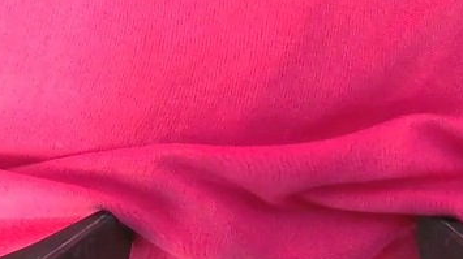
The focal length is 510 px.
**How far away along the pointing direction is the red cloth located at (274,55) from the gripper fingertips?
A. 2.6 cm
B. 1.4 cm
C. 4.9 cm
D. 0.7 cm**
A. 2.6 cm

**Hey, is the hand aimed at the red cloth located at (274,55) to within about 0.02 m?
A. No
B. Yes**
A. No

